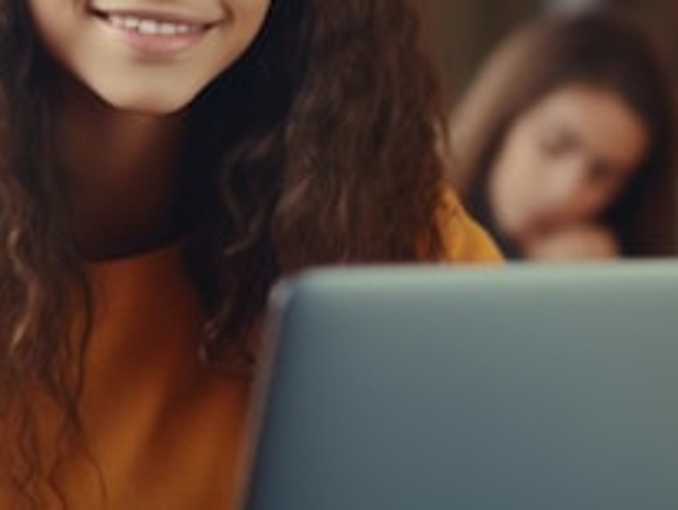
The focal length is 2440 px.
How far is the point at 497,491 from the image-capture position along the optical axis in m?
1.05

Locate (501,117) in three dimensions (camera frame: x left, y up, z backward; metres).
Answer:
(-0.22, 0.18, -3.26)

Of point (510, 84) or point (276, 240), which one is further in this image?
point (510, 84)

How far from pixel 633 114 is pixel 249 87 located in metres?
1.69

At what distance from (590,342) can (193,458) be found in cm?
47

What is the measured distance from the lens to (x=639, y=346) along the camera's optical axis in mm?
1044

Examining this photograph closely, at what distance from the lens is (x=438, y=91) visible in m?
1.65

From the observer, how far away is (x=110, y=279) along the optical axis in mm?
1488

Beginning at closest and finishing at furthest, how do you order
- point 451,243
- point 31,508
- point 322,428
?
1. point 322,428
2. point 31,508
3. point 451,243

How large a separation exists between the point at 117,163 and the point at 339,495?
542 millimetres

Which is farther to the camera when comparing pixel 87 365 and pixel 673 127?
pixel 673 127

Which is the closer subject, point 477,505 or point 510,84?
point 477,505

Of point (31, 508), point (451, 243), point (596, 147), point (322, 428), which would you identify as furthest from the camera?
point (596, 147)

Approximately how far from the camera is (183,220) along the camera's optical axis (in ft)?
5.04

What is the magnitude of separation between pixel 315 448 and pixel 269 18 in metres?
0.61

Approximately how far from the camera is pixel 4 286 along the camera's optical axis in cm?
141

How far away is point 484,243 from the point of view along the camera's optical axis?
170 cm

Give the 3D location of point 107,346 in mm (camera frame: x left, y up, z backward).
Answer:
(139, -55, -1471)

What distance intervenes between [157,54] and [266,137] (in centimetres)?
18

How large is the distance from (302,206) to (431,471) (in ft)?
1.71

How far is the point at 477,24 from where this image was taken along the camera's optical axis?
29.1 feet

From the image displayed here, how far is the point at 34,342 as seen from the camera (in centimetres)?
141

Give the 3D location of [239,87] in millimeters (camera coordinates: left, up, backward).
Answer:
(64, 108, -1567)
